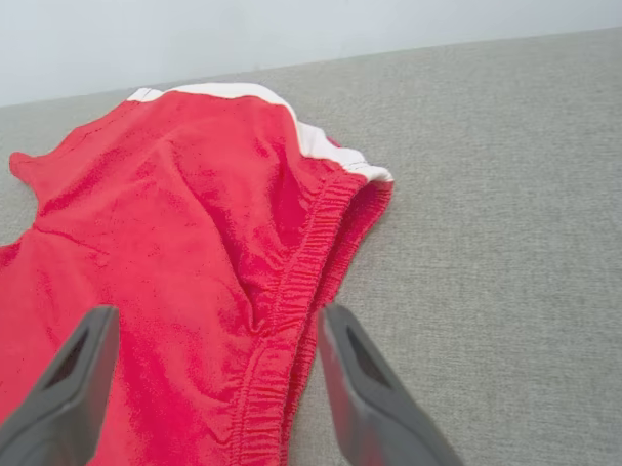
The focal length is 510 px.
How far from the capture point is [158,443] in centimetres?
18.0

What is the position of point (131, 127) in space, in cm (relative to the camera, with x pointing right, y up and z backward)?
(-13.0, 7.7, -35.5)

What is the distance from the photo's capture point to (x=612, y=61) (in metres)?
0.353

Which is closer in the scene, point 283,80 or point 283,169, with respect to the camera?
point 283,169

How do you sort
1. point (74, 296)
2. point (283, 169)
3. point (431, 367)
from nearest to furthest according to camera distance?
point (431, 367) < point (74, 296) < point (283, 169)

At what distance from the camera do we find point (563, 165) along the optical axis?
0.278 meters

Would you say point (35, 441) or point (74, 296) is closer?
point (35, 441)

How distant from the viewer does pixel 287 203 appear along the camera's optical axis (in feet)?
0.870

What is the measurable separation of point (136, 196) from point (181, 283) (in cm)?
9.1

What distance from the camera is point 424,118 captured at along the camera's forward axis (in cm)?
33.0

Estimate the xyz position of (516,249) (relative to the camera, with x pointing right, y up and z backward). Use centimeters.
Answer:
(9.1, -0.8, -24.3)

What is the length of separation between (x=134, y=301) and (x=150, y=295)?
0.011 metres

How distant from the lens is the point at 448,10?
54.0 cm

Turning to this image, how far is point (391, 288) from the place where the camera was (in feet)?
0.775

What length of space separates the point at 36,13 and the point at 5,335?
1.704 feet

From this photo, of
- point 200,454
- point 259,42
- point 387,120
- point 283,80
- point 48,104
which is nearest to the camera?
point 200,454

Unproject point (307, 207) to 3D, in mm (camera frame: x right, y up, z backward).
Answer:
(-2, 12, -248)

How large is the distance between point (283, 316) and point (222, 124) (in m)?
0.164

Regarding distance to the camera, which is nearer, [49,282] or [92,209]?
[49,282]

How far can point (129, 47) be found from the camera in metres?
0.614

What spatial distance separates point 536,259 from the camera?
238mm

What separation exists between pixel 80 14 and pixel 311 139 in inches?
18.10

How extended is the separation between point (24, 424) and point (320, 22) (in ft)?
1.839
